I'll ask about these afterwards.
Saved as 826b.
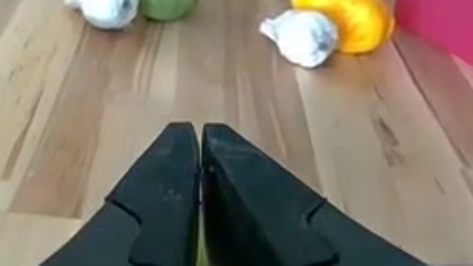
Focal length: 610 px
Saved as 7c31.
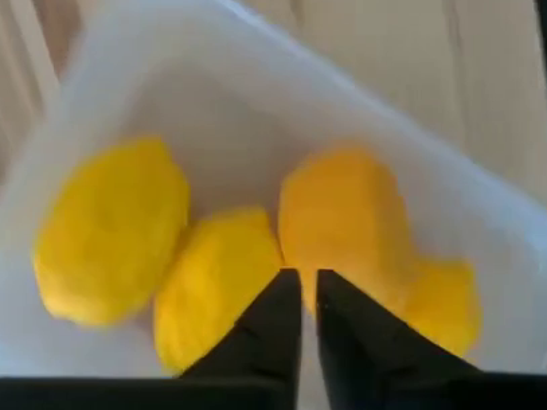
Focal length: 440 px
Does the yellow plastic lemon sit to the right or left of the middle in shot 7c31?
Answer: Left
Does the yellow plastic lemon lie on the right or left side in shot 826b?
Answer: Right
